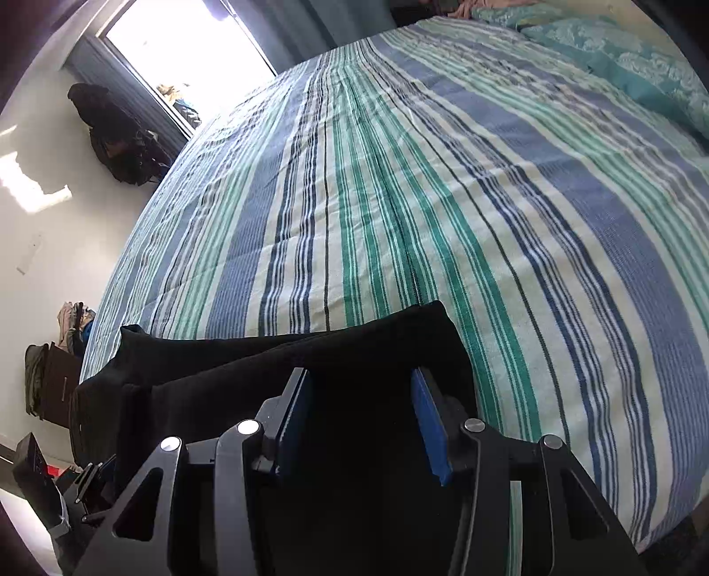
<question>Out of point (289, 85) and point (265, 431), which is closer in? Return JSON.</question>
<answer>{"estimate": "point (265, 431)"}</answer>
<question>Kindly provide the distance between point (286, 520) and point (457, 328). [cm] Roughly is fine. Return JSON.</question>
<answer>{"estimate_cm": 15}</answer>
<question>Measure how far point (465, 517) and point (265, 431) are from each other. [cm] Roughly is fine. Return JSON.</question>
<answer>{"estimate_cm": 6}</answer>
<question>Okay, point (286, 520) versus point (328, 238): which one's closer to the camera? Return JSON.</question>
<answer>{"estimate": "point (286, 520)"}</answer>
